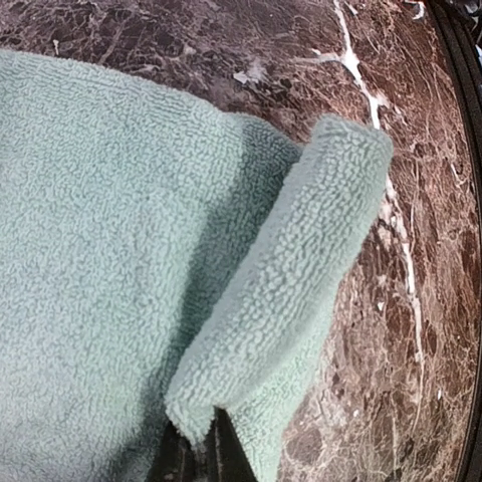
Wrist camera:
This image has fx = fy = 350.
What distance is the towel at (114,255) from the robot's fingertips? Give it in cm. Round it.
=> 6 cm
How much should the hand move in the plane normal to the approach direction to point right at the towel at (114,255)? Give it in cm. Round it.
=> 2 cm left / 5 cm up
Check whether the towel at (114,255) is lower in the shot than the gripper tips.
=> no
